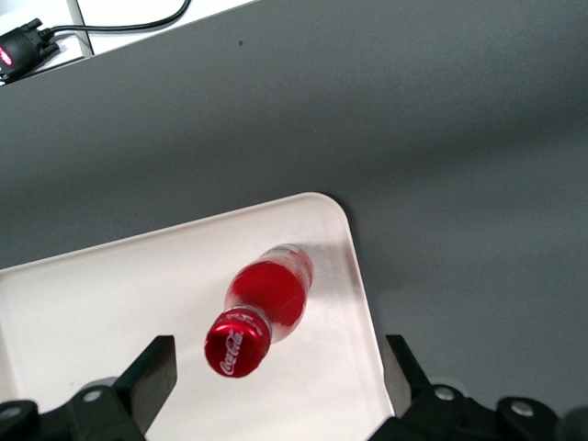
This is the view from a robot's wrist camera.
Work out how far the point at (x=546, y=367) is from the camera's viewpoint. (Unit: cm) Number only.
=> 32.7
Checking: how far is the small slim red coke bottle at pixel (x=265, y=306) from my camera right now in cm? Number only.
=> 19.7
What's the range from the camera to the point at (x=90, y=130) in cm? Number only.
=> 34.3
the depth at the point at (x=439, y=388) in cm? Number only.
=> 9.6
